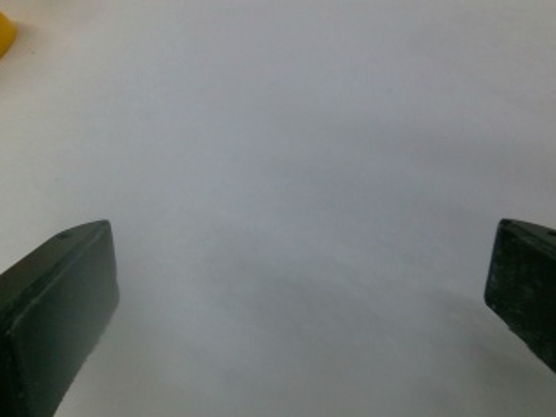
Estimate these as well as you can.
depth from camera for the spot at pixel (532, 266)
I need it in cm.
7.8 cm.
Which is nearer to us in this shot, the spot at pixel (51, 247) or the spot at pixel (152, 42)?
The spot at pixel (51, 247).
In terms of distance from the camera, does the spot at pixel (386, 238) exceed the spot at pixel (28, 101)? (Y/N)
N.
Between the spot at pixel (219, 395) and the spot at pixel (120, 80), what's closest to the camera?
The spot at pixel (219, 395).
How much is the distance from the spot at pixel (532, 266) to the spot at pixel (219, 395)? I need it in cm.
9.0 cm.
